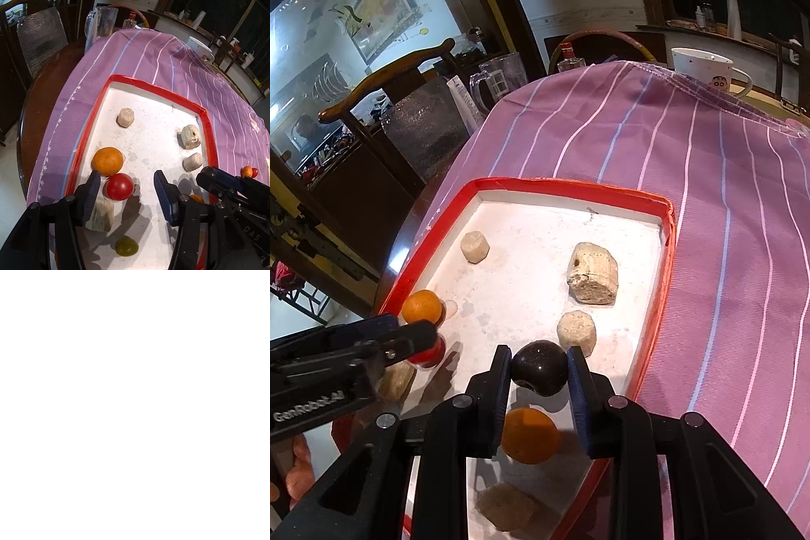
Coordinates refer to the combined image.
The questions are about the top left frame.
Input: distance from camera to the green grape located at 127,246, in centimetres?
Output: about 9.7 cm
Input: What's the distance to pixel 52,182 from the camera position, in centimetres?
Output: about 13.5 cm
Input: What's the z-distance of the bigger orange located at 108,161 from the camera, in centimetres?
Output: about 13.2 cm
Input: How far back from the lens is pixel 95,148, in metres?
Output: about 0.161 m
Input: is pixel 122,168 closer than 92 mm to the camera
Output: no
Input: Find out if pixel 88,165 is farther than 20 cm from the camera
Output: no
